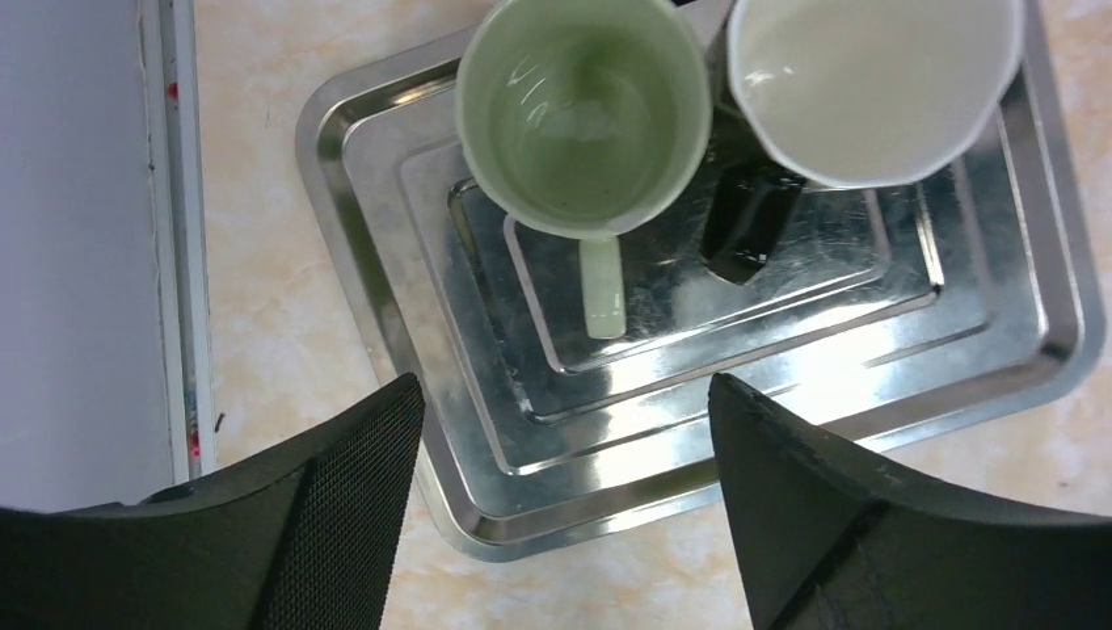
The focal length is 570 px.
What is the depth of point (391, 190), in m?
0.284
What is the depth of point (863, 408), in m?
0.291
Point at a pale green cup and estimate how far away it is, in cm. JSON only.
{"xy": [585, 84], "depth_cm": 27.1}
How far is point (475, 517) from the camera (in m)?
0.306
